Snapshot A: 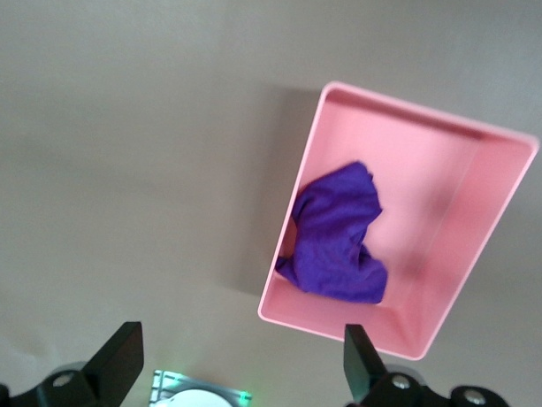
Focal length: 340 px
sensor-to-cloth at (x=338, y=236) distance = 48 cm
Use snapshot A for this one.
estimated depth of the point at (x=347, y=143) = 49 cm
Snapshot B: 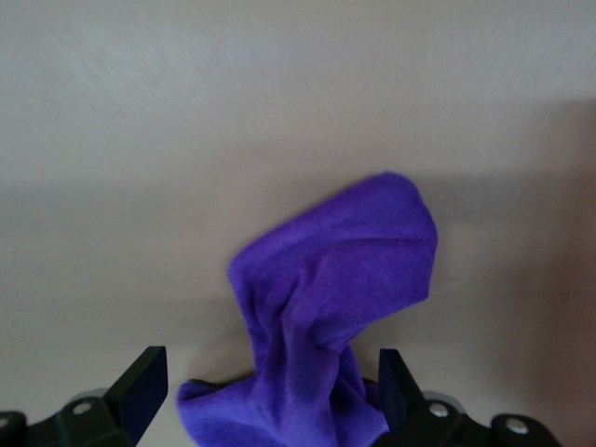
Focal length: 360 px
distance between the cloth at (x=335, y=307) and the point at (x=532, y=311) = 14 cm
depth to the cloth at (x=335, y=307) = 18 cm
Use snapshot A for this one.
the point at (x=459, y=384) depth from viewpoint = 61 cm
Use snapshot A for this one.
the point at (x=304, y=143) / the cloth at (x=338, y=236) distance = 14 cm
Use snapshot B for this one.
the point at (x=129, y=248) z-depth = 22 cm
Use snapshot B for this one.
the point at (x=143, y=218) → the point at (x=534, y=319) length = 26 cm
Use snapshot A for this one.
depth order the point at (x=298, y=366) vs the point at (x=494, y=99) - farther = the point at (x=298, y=366)
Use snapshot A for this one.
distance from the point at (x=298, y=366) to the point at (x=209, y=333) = 18 cm
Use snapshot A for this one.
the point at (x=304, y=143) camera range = 49 cm
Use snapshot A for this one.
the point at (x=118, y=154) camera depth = 52 cm
